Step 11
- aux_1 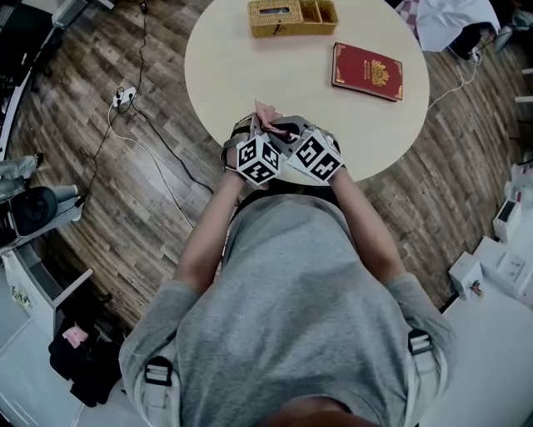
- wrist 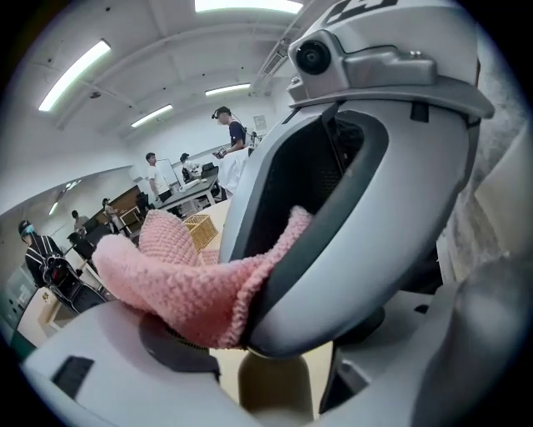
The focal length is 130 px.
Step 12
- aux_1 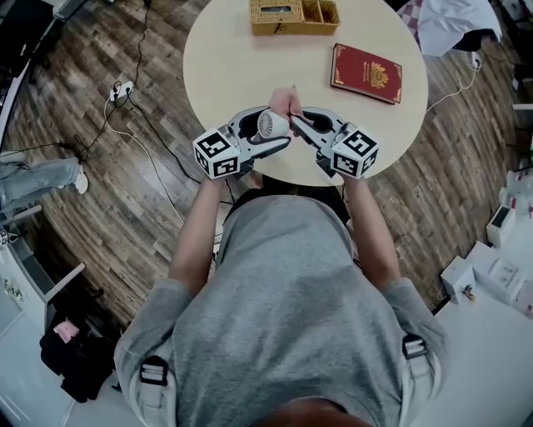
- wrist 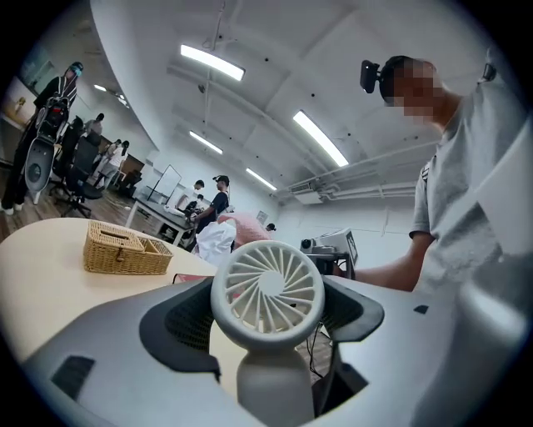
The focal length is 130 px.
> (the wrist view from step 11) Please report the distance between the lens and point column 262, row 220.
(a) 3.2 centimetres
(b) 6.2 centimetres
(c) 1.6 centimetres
(b) 6.2 centimetres
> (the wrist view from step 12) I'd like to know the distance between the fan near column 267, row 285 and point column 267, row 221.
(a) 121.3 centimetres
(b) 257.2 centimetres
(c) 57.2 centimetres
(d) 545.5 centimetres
(d) 545.5 centimetres
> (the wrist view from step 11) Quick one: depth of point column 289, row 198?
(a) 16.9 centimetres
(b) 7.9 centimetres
(b) 7.9 centimetres
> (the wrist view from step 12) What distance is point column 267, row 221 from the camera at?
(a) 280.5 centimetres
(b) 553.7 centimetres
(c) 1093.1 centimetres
(b) 553.7 centimetres
